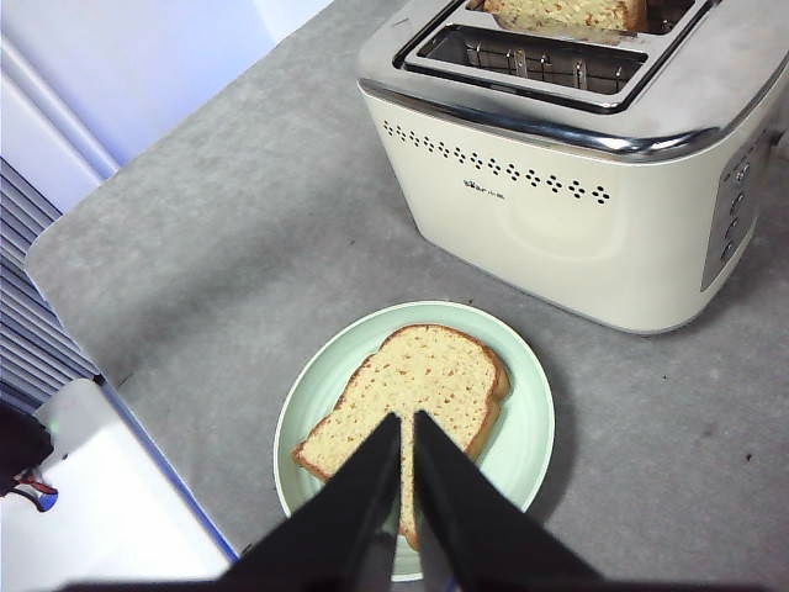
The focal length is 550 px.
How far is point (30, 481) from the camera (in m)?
0.494
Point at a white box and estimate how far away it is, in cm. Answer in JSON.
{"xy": [110, 506], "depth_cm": 45.5}
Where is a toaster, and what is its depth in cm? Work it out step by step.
Pixel: (554, 222)
Edges: (392, 167), (763, 167)
Span in the image = 763 - 392 = 371 px
Real span: about 23.8 cm
Depth = focal length * real span / span in the image = 550 * 23.8 / 371 = 35.3 cm
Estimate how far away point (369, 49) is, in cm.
37.7
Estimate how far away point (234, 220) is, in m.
0.625
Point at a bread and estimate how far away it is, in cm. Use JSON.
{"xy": [424, 369], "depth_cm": 41.1}
